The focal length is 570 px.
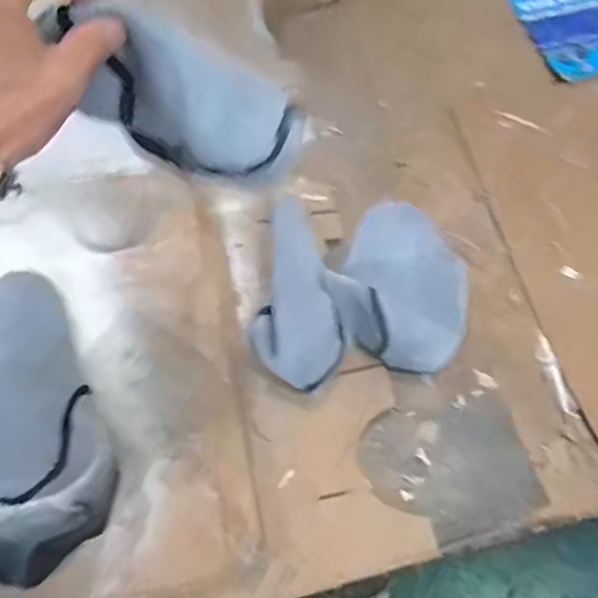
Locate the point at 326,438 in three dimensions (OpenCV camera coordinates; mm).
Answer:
(33, 167, 688)

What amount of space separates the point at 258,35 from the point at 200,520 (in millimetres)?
711

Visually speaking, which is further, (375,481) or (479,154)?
(479,154)

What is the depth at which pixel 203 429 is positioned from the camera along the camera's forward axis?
676 mm

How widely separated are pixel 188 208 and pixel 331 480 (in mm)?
408

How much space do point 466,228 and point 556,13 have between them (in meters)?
0.543

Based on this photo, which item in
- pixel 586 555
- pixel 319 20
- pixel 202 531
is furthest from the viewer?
pixel 586 555

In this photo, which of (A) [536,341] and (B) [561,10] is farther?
(B) [561,10]

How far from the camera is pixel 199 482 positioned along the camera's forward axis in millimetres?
653

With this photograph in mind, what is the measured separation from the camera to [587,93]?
1.023 metres

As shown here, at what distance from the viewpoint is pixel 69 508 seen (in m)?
0.591

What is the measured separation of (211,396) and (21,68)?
18.57 inches

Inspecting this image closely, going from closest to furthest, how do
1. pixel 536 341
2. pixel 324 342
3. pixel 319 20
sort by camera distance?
pixel 324 342 < pixel 536 341 < pixel 319 20

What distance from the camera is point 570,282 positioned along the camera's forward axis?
0.834m

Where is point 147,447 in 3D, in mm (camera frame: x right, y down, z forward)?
(-174, 170, 659)

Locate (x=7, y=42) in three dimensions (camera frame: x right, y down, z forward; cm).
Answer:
(-14.2, -12.5, 28.1)

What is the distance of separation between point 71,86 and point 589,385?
75.3 centimetres

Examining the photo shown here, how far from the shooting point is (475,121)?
99.0cm

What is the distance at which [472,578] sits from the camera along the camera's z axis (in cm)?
127.4

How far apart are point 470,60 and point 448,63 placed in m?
0.046

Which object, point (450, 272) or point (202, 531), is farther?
point (450, 272)

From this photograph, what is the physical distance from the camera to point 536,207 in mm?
897

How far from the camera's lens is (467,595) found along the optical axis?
4.168 ft
